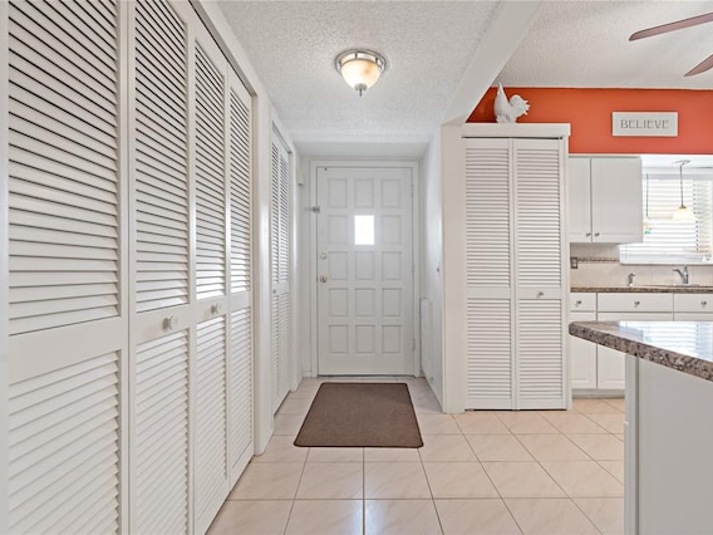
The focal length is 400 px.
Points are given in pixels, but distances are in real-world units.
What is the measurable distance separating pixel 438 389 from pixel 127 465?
253 centimetres

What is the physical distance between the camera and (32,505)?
764mm

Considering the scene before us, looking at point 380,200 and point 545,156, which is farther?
point 380,200

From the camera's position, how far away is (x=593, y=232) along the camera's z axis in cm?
332

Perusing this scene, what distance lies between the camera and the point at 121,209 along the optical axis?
3.42 ft

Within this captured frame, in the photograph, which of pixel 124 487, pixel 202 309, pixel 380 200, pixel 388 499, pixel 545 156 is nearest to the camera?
pixel 124 487

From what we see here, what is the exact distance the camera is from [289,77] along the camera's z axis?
2.40 meters

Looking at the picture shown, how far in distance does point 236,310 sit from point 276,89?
1463 millimetres

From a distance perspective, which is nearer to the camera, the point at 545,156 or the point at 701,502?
the point at 701,502

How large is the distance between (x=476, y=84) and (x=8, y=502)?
8.44ft

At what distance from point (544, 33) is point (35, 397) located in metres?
3.23

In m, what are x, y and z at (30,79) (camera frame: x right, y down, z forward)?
(-0.61, -0.35, 0.77)

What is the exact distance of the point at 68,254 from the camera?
2.82ft

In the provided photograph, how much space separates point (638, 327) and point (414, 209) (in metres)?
3.15

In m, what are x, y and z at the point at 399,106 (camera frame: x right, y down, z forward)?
(0.31, -1.14, 2.82)

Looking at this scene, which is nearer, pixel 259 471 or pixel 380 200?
pixel 259 471

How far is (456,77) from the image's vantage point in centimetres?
238

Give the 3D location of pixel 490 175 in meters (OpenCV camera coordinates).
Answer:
(1.03, -0.71, 3.05)

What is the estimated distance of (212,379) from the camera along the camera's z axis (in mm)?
1695

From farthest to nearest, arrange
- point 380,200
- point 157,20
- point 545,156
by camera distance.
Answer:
point 380,200 → point 545,156 → point 157,20

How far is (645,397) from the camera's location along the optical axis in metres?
1.04

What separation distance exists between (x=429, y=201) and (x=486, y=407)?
180 centimetres

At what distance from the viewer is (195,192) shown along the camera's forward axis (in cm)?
151
